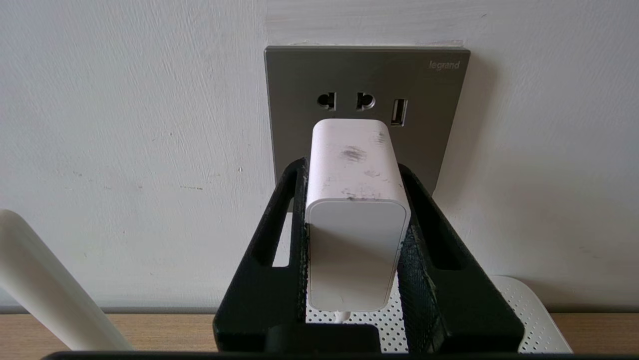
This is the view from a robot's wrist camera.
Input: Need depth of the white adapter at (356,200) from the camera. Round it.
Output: about 0.09 m
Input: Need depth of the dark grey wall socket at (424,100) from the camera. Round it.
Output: about 0.14 m
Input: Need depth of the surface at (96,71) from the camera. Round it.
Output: about 0.14 m
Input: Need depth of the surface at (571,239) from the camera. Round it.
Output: about 0.20 m
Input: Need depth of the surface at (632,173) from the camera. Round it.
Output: about 0.17 m
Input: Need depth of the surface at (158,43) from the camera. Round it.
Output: about 0.14 m
